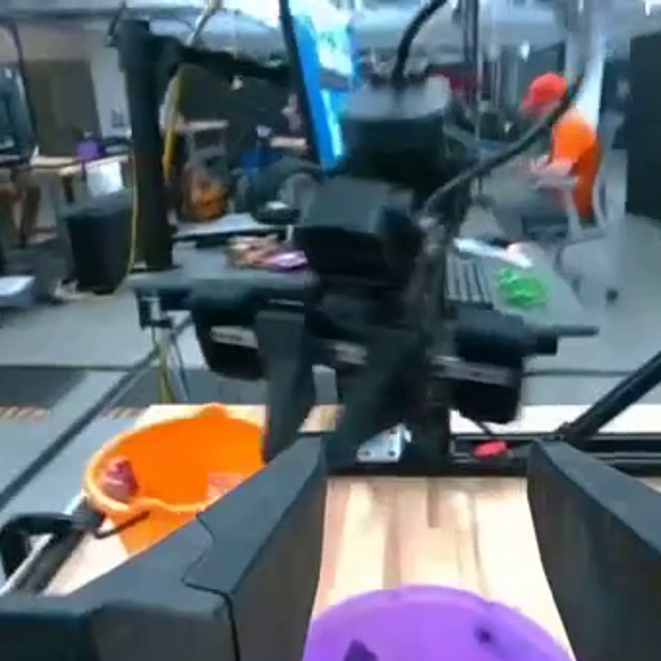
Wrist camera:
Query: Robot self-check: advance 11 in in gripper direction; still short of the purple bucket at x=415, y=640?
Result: No
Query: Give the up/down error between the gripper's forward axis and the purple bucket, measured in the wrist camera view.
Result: Down 9.9 in
